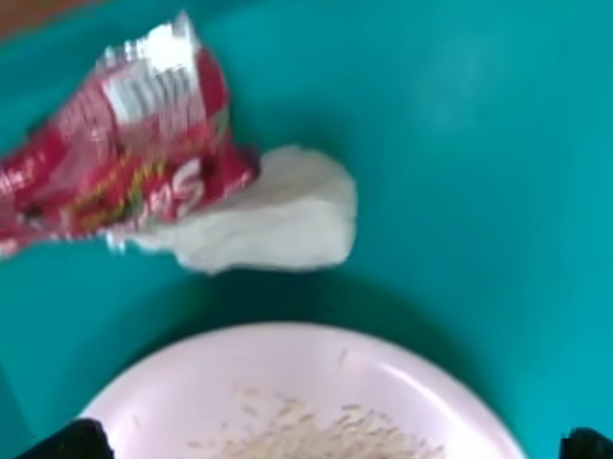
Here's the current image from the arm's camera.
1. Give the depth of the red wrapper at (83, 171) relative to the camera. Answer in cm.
approximately 20.4 centimeters
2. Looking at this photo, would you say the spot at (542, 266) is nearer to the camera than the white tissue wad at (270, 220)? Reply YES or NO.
NO
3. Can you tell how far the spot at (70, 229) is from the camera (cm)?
approximately 20.0 centimeters
